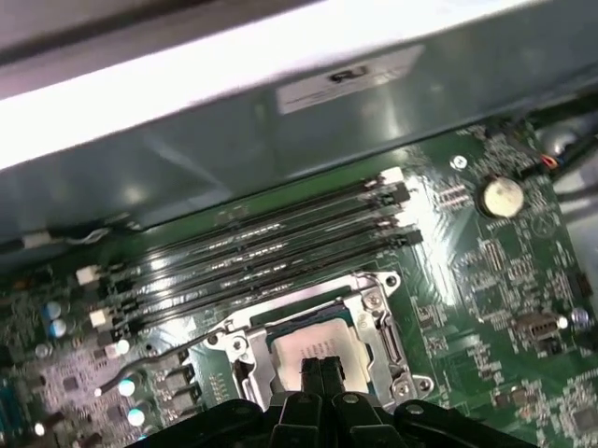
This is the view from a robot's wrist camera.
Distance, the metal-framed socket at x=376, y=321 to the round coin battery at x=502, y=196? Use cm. 9.0 cm
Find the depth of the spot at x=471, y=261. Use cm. 19.1 cm
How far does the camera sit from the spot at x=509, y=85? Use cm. 13.5 cm
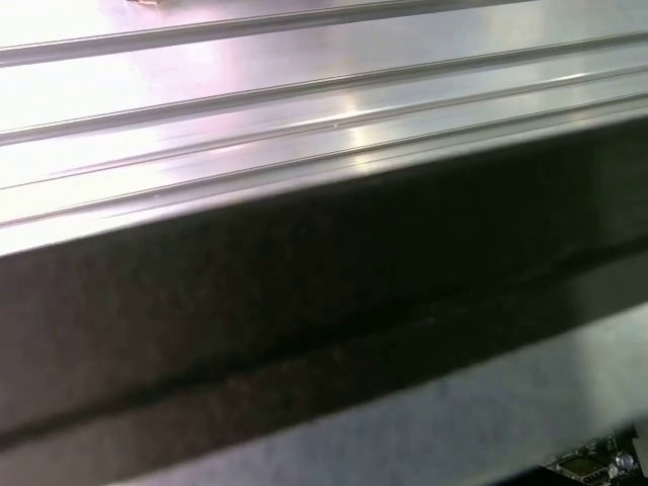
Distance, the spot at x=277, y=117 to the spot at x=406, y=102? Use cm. 6.8 cm
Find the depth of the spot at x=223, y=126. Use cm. 19.2 cm
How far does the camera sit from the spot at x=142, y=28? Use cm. 19.3 cm
